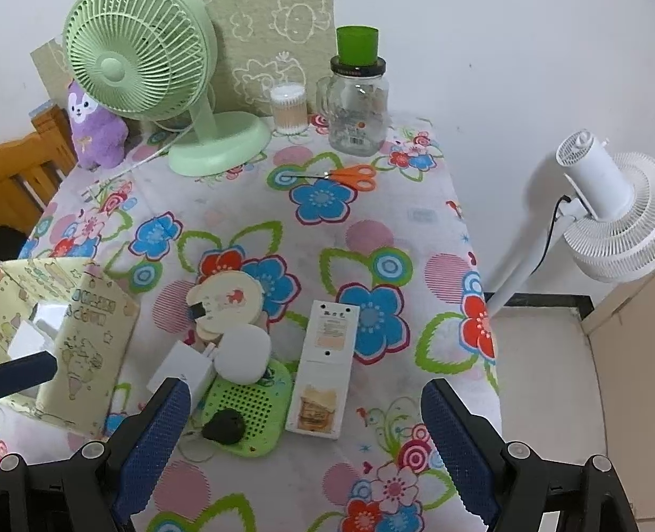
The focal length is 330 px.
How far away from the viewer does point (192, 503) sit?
0.677 ft

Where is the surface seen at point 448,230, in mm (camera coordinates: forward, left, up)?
(375, -145, 44)

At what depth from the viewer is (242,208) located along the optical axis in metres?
0.405

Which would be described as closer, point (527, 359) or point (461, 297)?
point (461, 297)

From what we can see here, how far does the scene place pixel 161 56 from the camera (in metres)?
0.259

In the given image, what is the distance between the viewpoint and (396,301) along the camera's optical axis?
1.049 feet

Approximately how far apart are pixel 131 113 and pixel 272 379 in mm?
368

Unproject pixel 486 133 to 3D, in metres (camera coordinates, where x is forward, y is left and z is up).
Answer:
(0.559, -0.317, 0.267)

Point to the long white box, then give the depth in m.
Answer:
(324, 367), 0.262 m

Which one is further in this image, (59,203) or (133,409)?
(59,203)

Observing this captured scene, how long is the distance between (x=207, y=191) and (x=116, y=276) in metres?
0.172

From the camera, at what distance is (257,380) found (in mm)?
258

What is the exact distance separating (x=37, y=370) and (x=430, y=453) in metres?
0.294

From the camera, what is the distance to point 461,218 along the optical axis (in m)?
0.389

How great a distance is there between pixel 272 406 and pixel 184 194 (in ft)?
1.065

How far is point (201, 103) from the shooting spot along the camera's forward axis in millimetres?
415

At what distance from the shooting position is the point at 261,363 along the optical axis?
0.260 meters

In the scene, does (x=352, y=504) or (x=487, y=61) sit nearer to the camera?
(x=352, y=504)
